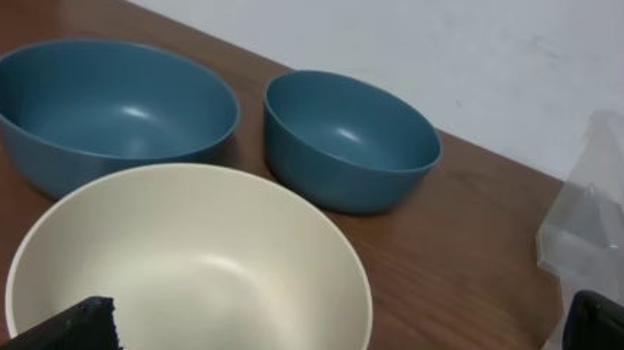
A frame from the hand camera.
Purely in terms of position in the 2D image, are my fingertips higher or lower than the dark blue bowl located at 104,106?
lower
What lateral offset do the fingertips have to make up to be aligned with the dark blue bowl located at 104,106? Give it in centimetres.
left 19.5cm
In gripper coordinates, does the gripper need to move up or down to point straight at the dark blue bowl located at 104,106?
down
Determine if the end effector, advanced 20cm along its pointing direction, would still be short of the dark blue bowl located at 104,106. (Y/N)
Y
